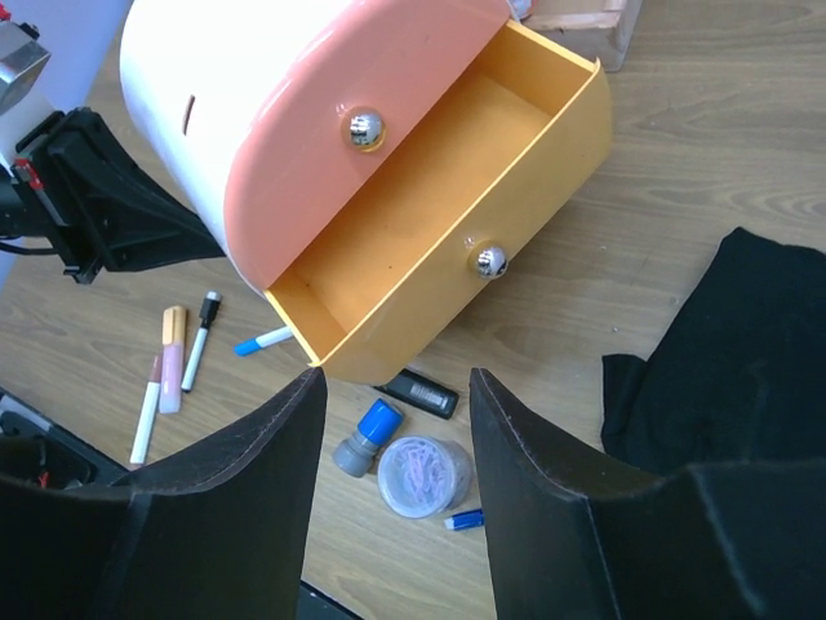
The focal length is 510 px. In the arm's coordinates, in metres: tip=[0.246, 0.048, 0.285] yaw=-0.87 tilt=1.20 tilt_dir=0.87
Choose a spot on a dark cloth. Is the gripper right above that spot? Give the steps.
Dark cloth: pixel (729, 388)
Where the gripper would land: (548, 432)
Gap right in the picture ≈ 0.123 m
Gap up in the picture ≈ 0.022 m
Picture right, in the arm's axes = (cos(yaw), sin(yaw)) = (cos(-0.87), sin(-0.87)) = (0.645, -0.764)
Picture up, in the arm's axes = (-sin(yaw), cos(yaw)) = (0.764, 0.645)
Move = gap right × picture right + gap up × picture up = 0.123 × (0.645, -0.764) + 0.022 × (0.764, 0.645) = (0.096, -0.080) m
Target = tip + move = (0.246, 0.048) + (0.096, -0.080) = (0.342, -0.032) m
Length of the move = √(0.096² + (-0.080)²) = 0.125 m
Lined up (within 0.02 m)? 0.125 ≥ 0.02, so no
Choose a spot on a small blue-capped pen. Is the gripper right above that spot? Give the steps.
Small blue-capped pen: pixel (469, 519)
Where the gripper would land: (548, 432)
Gap right in the picture ≈ -0.063 m
Gap up in the picture ≈ -0.064 m
Picture right, in the arm's axes = (cos(yaw), sin(yaw)) = (cos(-0.87), sin(-0.87)) = (0.645, -0.764)
Picture up, in the arm's axes = (-sin(yaw), cos(yaw)) = (0.764, 0.645)
Move = gap right × picture right + gap up × picture up = -0.063 × (0.645, -0.764) + (-0.064) × (0.764, 0.645) = (-0.090, 0.007) m
Target = tip + move = (0.246, 0.048) + (-0.090, 0.007) = (0.156, 0.055) m
Length of the move = √((-0.090)² + 0.007²) = 0.090 m
Lined up (within 0.02 m)? 0.090 ≥ 0.02, so no
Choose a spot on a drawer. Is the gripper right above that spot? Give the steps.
Drawer: pixel (518, 134)
Where the gripper would land: (548, 432)
Gap right in the picture ≈ 0.015 m (measured in the arm's xy plane; from this camera angle, the point appears left of the landing spot)
Gap up in the picture ≈ 0.182 m
Picture right, in the arm's axes = (cos(yaw), sin(yaw)) = (cos(-0.87), sin(-0.87)) = (0.645, -0.764)
Picture up, in the arm's axes = (-sin(yaw), cos(yaw)) = (0.764, 0.645)
Move = gap right × picture right + gap up × picture up = 0.015 × (0.645, -0.764) + 0.182 × (0.764, 0.645) = (0.149, 0.106) m
Target = tip + move = (0.246, 0.048) + (0.149, 0.106) = (0.395, 0.154) m
Length of the move = √(0.149² + 0.106²) = 0.183 m
Lined up (within 0.02 m)? 0.183 ≥ 0.02, so no
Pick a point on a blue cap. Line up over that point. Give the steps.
Blue cap: pixel (380, 423)
Where the gripper would land: (548, 432)
Gap right in the picture ≈ -0.131 m
Gap up in the picture ≈ 0.010 m
Picture right, in the arm's axes = (cos(yaw), sin(yaw)) = (cos(-0.87), sin(-0.87)) = (0.645, -0.764)
Picture up, in the arm's axes = (-sin(yaw), cos(yaw)) = (0.764, 0.645)
Move = gap right × picture right + gap up × picture up = -0.131 × (0.645, -0.764) + 0.010 × (0.764, 0.645) = (-0.077, 0.107) m
Target = tip + move = (0.246, 0.048) + (-0.077, 0.107) = (0.169, 0.155) m
Length of the move = √((-0.077)² + 0.107²) = 0.132 m
Lined up to begin with (within 0.02 m)? 0.132 ≥ 0.02, so no
